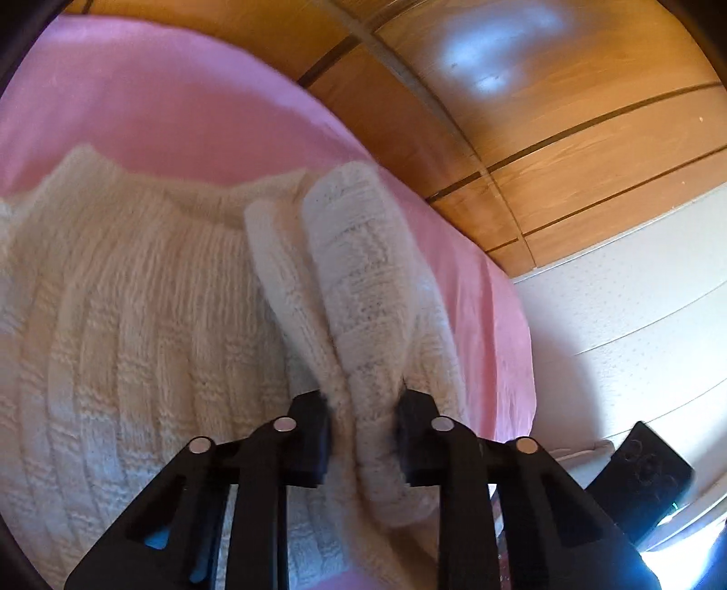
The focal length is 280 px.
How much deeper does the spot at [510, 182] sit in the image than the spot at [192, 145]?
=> About 38.3 cm.
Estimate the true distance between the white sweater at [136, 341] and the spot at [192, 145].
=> That's roughly 16.2 cm.
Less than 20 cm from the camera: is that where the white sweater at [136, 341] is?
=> Yes
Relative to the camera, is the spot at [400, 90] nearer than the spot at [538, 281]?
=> Yes
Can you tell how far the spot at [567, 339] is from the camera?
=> Looks like 101.7 cm.
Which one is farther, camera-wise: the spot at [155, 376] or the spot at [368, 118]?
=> the spot at [368, 118]
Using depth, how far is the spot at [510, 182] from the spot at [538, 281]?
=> Looks like 76.0 cm.
